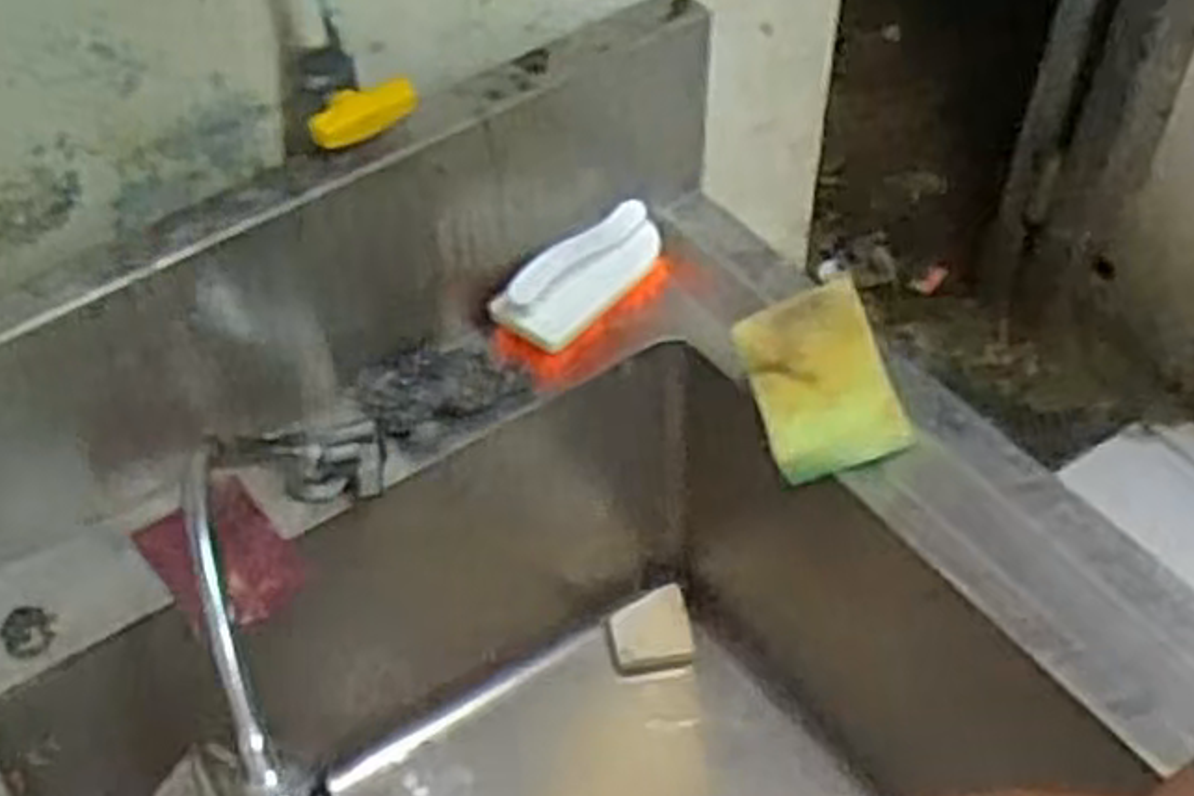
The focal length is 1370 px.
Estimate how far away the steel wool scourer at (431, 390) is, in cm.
89.7
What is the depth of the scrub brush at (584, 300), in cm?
91.8
